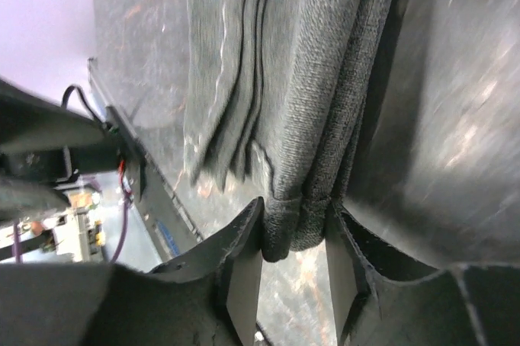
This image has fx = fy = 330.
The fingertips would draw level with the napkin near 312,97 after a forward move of 0.010 m.
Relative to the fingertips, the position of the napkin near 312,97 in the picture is higher.
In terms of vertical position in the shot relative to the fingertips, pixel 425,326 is further down.
